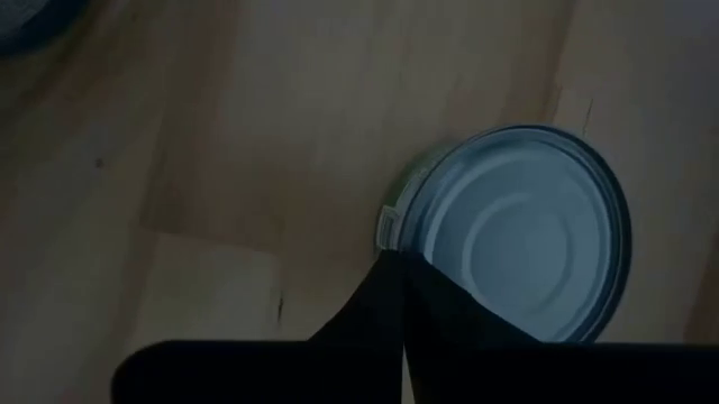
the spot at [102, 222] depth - 116 millimetres
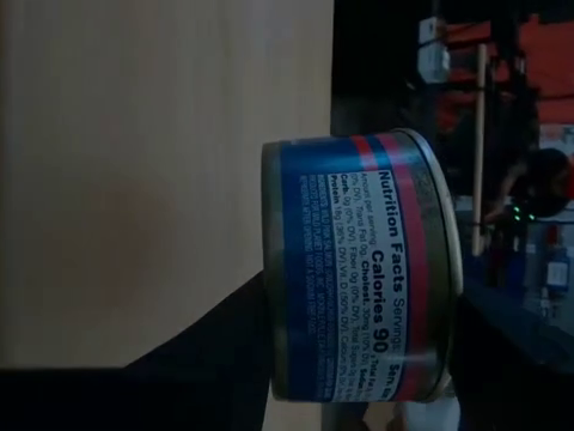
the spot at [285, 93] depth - 234 millimetres
